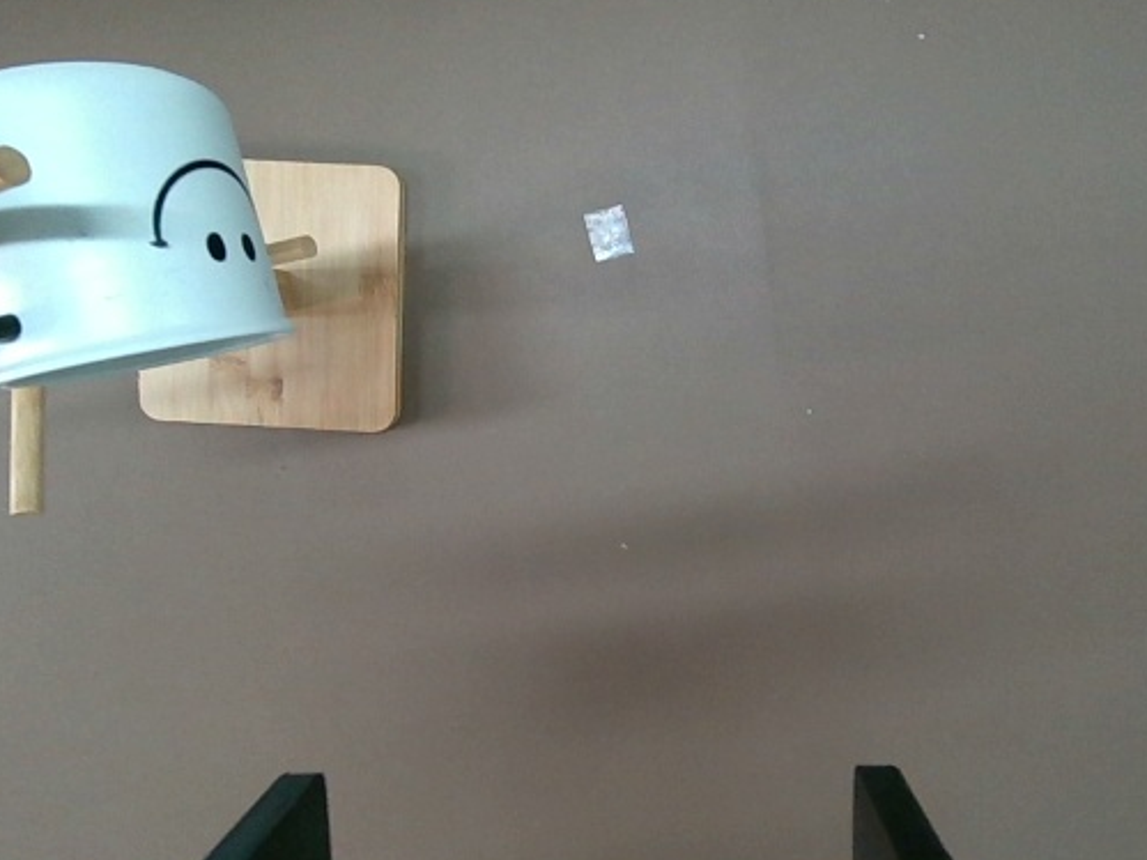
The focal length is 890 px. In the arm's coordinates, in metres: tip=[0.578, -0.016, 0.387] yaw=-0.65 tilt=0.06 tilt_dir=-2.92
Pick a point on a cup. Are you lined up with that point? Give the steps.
Cup: at (122, 260)
Where the gripper would land: (661, 468)
Gap right in the picture ≈ -0.152 m
Gap up in the picture ≈ 0.108 m
Picture right, in the arm's axes = (cos(yaw), sin(yaw)) = (cos(-0.65), sin(-0.65)) = (0.796, -0.605)
Picture up, in the arm's axes = (-sin(yaw), cos(yaw)) = (0.605, 0.796)
Move = gap right × picture right + gap up × picture up = -0.152 × (0.796, -0.605) + 0.108 × (0.605, 0.796) = (-0.056, 0.178) m
Goal = tip + move = (0.578, -0.016) + (-0.056, 0.178) = (0.522, 0.162) m
Length of the move = √((-0.056)² + 0.178²) = 0.187 m
Lined up (within 0.02 m)? 0.187 ≥ 0.02, so no
